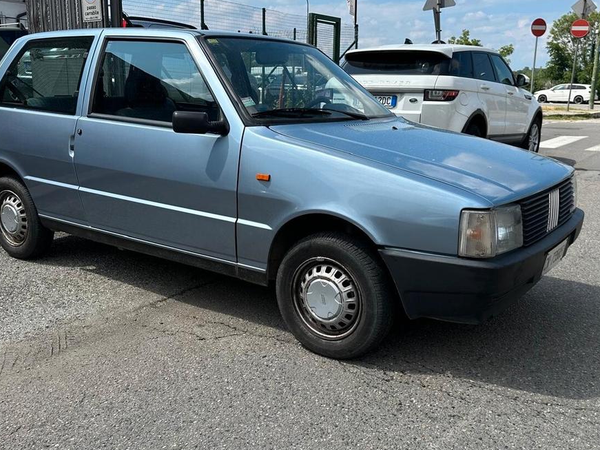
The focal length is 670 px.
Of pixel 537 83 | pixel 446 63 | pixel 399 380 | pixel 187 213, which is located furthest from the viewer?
pixel 537 83

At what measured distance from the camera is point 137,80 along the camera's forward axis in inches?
169

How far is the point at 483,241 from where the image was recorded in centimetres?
312

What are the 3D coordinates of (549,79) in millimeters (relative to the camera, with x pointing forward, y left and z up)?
(59619, -22073, 12866)

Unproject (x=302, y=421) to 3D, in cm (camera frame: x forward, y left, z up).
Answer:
(295, -1, -87)

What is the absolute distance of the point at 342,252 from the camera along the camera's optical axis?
11.1 ft

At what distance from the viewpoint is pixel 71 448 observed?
2715 mm

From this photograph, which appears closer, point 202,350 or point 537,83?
point 202,350

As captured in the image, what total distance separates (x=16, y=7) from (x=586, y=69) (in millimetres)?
47729

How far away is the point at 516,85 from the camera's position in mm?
10253

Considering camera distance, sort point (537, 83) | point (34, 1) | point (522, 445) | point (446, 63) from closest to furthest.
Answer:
point (522, 445), point (446, 63), point (34, 1), point (537, 83)

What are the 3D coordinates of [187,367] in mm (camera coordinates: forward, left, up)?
(3455, 587, -744)

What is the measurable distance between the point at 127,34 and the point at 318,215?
1.97 meters

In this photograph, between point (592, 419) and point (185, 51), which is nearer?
point (592, 419)

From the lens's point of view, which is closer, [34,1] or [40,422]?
[40,422]

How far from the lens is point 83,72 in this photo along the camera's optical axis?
4.61 meters

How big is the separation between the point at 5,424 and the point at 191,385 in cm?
85

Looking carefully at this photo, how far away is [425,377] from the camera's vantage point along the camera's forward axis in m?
3.38

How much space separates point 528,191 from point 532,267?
39cm

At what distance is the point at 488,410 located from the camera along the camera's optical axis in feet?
10.0

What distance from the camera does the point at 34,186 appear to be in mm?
4941

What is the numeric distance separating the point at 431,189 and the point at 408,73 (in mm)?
5722

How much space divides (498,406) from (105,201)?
2.79 m
